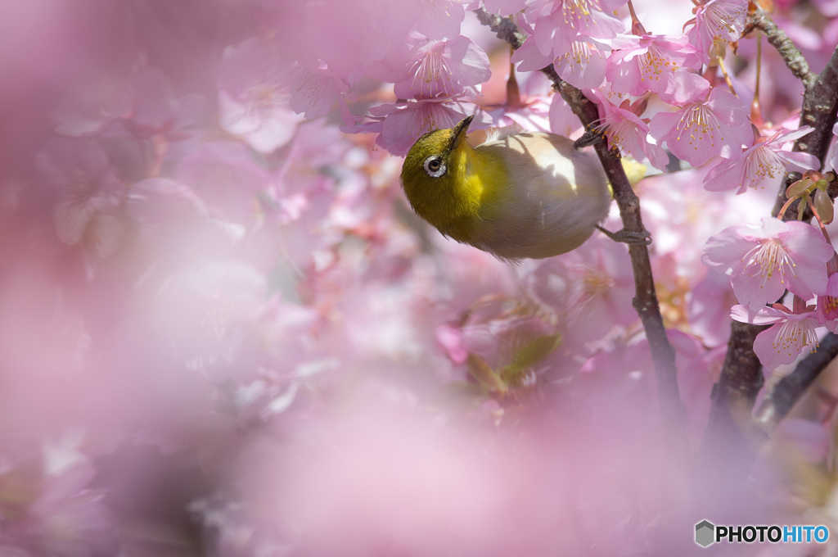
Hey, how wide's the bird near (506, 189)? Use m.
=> Approximately 0.044 m.
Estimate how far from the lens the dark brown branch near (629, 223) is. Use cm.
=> Somewhere near 21.3 cm.
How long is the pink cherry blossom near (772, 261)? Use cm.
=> About 3.2 cm.
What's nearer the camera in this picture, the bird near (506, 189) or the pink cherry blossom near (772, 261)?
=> Pretty sure it's the pink cherry blossom.
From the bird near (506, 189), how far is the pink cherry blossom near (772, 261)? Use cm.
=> Around 8.7 cm, point to point.
